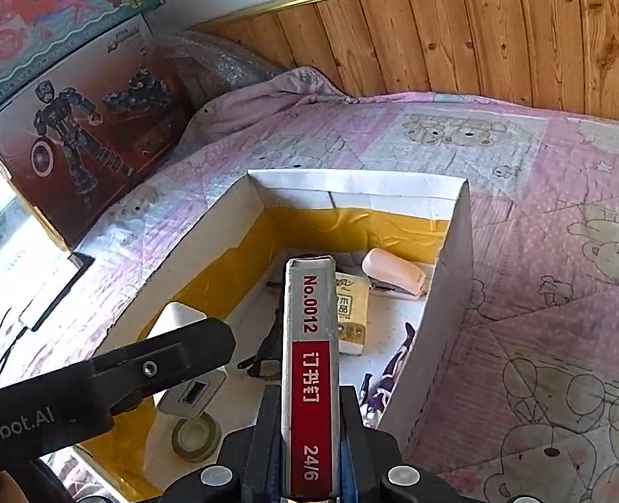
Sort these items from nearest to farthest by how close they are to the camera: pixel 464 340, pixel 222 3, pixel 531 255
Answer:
pixel 464 340 < pixel 531 255 < pixel 222 3

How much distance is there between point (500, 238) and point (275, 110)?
545 mm

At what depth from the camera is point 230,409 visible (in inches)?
13.82

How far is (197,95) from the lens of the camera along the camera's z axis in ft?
2.907

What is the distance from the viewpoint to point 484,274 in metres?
0.372

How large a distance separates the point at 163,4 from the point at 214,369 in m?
0.984

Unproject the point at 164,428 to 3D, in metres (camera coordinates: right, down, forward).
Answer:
(-0.138, 0.165, 0.344)

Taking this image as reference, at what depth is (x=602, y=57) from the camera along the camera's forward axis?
44.4 cm

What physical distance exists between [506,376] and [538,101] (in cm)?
49.6

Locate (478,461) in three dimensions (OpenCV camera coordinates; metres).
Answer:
(0.124, 0.149, 0.249)

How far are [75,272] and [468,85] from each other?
76.5 centimetres

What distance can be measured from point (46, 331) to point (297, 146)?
0.527 meters

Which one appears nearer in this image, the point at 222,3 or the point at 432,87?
the point at 432,87

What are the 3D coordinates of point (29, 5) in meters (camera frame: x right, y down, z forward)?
(-0.554, -0.515, 0.564)

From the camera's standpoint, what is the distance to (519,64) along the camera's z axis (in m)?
0.543

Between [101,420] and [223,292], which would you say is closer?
[101,420]

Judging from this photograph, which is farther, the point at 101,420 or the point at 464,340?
the point at 464,340

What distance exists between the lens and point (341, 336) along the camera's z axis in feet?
1.106

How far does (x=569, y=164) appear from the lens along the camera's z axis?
17.55 inches

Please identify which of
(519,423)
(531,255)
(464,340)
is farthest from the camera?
(531,255)

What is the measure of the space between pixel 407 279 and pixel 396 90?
485 mm

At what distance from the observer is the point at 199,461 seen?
0.316 metres

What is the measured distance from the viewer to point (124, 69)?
76.2 cm
